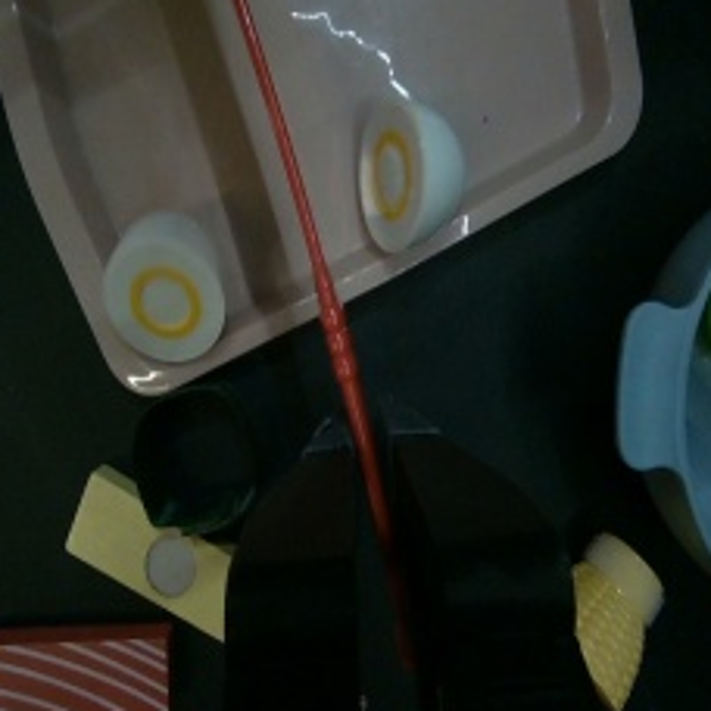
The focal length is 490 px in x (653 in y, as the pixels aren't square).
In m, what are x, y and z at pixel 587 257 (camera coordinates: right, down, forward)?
(0.098, -0.031, 0.206)

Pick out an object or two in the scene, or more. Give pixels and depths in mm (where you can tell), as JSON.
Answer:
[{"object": "blue bowl", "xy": [690, 369]}, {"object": "yellow block", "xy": [132, 541], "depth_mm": 193}]

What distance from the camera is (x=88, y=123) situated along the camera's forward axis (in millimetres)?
184

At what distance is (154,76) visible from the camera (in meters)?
0.185

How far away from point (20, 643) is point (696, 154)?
31.9 cm

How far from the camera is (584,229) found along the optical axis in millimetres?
205

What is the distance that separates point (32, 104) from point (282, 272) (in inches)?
3.87

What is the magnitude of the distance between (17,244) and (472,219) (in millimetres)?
181

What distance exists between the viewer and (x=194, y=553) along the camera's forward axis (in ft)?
0.636

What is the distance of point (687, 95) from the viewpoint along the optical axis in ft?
0.676

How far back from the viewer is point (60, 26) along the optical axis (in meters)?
0.182

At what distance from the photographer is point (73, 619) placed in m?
0.202

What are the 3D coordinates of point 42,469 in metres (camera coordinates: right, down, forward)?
(-0.128, 0.035, 0.198)

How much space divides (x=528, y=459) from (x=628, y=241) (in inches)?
3.22

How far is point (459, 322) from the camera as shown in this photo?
20.3 cm
